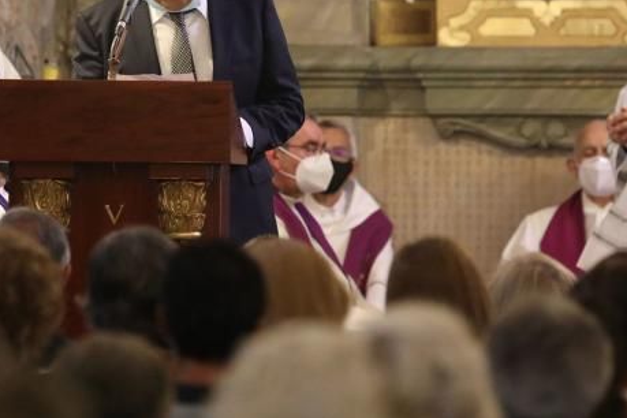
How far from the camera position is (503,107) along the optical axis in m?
24.0

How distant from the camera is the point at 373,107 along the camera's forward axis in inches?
958

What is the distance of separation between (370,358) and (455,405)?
0.40ft

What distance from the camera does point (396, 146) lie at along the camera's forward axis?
24323 millimetres

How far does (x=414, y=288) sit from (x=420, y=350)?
3100 millimetres

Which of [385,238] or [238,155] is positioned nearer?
[238,155]

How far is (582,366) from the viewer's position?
7.27 meters

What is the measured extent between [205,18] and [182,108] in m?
1.52

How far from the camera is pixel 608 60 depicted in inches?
935

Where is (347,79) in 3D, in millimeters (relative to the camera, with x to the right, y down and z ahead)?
(163, -617, 24146)

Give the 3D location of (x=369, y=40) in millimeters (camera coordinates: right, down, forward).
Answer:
(277, -833, 24960)

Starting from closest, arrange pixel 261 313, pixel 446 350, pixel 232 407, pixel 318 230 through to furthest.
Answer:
1. pixel 232 407
2. pixel 446 350
3. pixel 261 313
4. pixel 318 230

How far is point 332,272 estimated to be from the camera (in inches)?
373

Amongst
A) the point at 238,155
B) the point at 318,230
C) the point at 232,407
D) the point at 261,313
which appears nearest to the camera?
the point at 232,407

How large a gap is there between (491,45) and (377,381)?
1843 centimetres

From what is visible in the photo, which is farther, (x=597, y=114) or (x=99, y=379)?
(x=597, y=114)

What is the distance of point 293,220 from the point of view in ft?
70.2

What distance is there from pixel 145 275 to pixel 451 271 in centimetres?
58

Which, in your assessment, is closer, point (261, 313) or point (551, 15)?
point (261, 313)

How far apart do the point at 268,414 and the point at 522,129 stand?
63.5 feet

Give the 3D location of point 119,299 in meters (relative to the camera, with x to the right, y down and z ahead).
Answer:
(-0.37, 0.17, 9.53)

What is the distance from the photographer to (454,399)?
6326 mm

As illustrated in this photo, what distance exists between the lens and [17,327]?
8.98m
